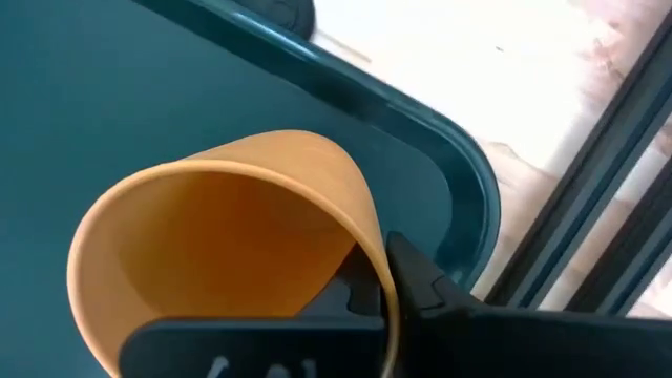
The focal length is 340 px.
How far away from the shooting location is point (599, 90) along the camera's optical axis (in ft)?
0.69

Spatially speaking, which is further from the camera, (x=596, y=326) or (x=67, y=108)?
(x=67, y=108)

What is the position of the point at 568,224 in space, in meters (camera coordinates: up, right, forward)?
(-0.021, 0.146, 0.217)

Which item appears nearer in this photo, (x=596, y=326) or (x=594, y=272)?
(x=596, y=326)

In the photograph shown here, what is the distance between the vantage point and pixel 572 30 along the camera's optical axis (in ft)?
0.67

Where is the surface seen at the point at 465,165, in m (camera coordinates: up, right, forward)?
(0.016, 0.074, 0.200)

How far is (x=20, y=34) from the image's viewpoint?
181 millimetres

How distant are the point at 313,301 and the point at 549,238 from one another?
20.9 centimetres

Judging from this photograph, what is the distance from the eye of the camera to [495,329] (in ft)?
0.12

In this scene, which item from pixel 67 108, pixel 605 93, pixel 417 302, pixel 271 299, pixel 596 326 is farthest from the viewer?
pixel 605 93

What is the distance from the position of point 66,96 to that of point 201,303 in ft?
0.52

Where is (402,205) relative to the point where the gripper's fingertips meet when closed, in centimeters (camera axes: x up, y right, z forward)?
(1.0, 2.8, 10.2)

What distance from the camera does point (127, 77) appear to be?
0.19m

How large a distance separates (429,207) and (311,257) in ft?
0.29

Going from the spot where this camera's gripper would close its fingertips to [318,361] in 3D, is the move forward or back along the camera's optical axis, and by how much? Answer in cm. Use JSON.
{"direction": "back", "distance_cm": 7.3}

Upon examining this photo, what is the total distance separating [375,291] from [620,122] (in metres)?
0.23

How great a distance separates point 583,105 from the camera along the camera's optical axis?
0.698 feet

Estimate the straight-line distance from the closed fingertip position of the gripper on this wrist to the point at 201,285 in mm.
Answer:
63

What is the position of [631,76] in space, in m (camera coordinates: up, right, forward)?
(0.071, 0.178, 0.207)

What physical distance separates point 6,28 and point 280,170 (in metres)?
0.21

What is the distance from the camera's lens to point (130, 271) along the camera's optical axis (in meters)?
0.10

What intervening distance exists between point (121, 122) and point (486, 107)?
21.6 centimetres

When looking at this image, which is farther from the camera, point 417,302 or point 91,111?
point 91,111

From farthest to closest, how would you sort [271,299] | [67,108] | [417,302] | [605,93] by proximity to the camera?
1. [605,93]
2. [67,108]
3. [271,299]
4. [417,302]

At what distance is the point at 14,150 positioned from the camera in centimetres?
19.3

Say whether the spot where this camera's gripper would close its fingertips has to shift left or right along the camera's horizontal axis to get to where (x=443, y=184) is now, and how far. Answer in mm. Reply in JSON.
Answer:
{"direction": "right", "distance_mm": 52}

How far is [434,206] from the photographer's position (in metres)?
0.21
